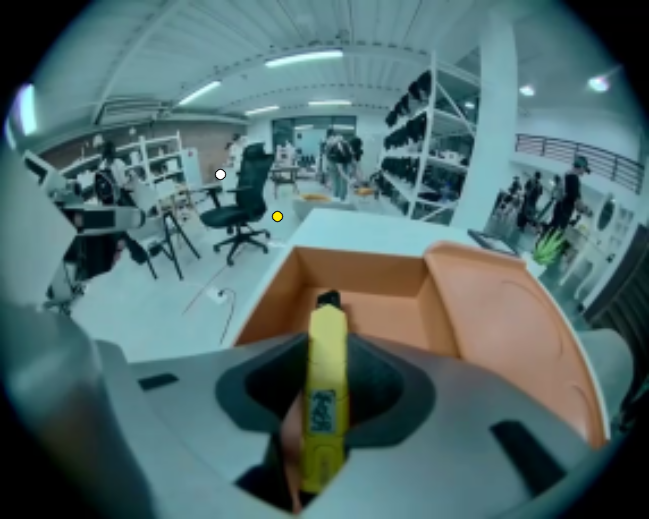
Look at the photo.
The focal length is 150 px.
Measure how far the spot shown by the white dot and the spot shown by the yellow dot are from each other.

3.12 metres

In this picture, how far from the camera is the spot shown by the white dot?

3.65 metres

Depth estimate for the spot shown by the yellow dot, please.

2.49 metres

